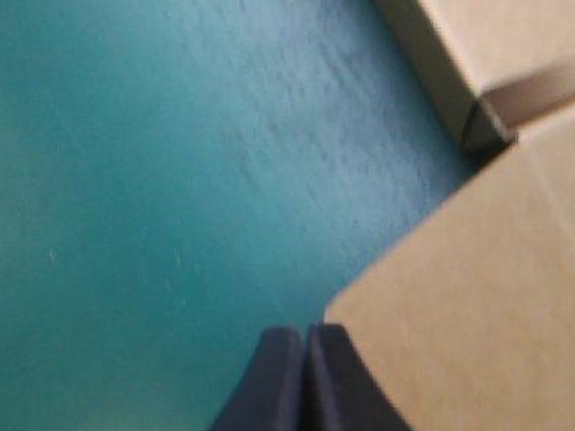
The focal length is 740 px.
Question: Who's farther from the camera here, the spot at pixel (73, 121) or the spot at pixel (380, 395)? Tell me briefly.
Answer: The spot at pixel (73, 121) is the more distant one.

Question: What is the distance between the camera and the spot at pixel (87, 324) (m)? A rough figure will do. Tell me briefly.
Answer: I'd estimate 0.37 m.

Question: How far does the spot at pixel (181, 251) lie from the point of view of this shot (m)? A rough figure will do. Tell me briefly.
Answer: 0.36 m or so.

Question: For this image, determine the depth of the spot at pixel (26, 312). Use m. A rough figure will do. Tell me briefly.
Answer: That's 0.37 m.

